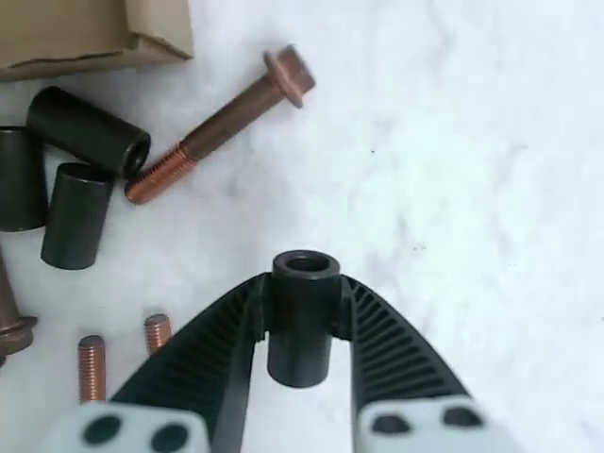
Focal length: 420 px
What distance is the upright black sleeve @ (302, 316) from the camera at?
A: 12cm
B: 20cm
A

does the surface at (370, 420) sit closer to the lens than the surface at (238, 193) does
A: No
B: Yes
B

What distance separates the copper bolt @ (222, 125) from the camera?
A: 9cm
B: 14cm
B

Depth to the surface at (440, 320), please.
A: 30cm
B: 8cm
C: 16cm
C

